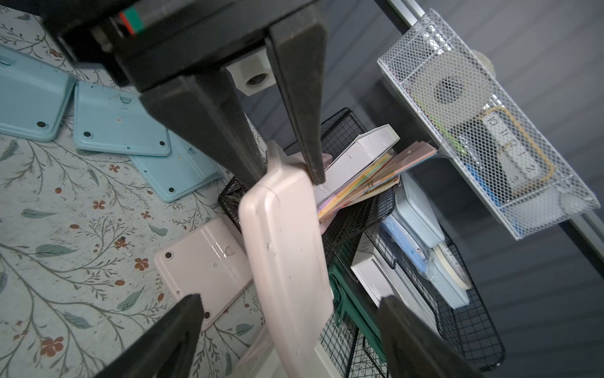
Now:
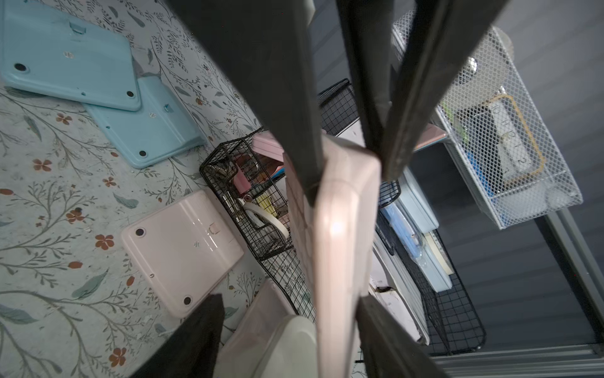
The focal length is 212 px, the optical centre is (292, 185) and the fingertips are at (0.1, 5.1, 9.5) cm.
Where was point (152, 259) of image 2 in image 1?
[178, 278]
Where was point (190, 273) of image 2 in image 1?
[209, 291]
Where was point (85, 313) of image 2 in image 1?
[126, 323]
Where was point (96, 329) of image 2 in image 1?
[134, 336]
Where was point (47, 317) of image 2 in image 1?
[99, 324]
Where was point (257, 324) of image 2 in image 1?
[268, 340]
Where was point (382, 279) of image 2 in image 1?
[389, 289]
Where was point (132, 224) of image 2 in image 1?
[162, 249]
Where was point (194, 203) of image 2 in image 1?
[213, 228]
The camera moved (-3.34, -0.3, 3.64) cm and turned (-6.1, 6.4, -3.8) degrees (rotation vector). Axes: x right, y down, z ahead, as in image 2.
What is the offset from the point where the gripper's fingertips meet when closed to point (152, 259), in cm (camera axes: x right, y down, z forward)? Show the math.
Match in image 1: (178, 278)
Lens distortion: small, but non-square pixels can throw off triangulation
Depth ≈ 24.6 cm
Right of the camera ≈ -16.3 cm
Down from the camera ≈ 8.1 cm
Offset = (right, down, depth) - fingertips = (-16.3, 8.1, 24.6) - (0.1, 5.1, 9.5) = (-16.4, 3.0, 15.1) cm
Between the fingers? no
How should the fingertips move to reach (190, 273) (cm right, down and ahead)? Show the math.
Match in image 1: (209, 291)
Lens distortion: small
Without the rotation = (209, 291) rotated by (6.1, -6.4, 3.8) degrees = (179, 262)
Shift in x = 179 - 190 = -11 px
Pixels from centre = 179 - 292 = -113 px
Depth = (focal length × move right - pixels from centre × move ahead) / shift = (212 × (-3.34) - (-113) × 3.64) / (-11) = (-708.08 - (-411.32)) / (-11) = -296.76 / (-11) = 27.0 cm
Right of the camera ≈ -13.1 cm
Down from the camera ≈ 10.6 cm
Offset = (right, down, depth) - fingertips = (-13.1, 10.6, 27.0) - (0.1, 5.1, 9.5) = (-13.2, 5.5, 17.5) cm
Between the fingers? no
